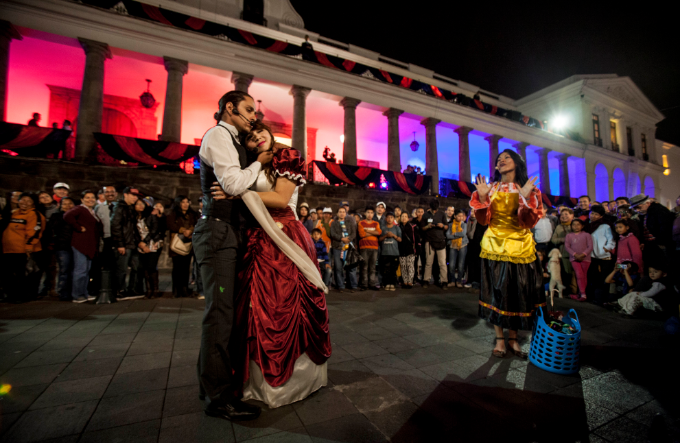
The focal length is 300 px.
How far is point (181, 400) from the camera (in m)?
2.072
